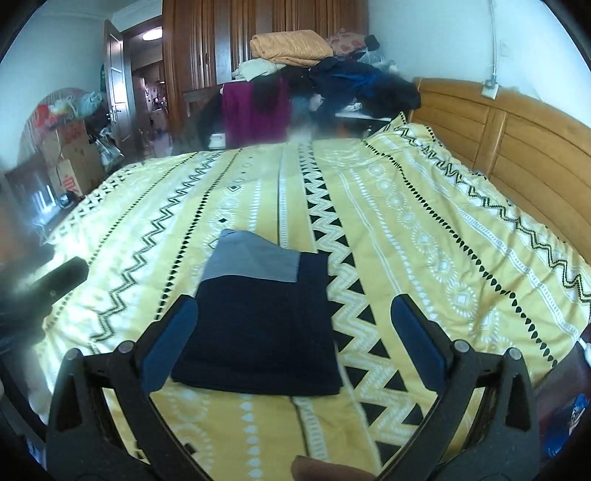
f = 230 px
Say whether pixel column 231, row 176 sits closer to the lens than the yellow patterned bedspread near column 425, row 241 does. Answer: nope
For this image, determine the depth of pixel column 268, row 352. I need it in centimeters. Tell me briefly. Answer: Pixel column 268, row 352 is at a depth of 30.6 cm.
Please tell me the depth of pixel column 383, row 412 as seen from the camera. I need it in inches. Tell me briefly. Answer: Pixel column 383, row 412 has a depth from the camera of 9.0 in.
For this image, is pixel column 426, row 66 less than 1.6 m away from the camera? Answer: yep
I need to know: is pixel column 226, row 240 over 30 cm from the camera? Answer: yep
